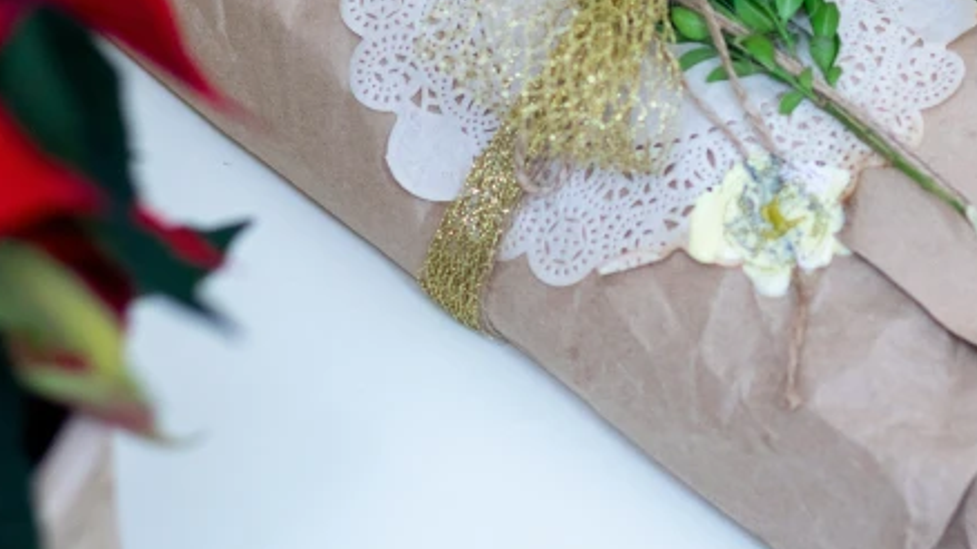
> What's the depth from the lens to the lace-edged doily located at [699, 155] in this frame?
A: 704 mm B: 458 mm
B
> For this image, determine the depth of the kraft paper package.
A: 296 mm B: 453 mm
B
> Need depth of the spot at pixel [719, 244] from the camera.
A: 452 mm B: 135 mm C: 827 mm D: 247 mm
A
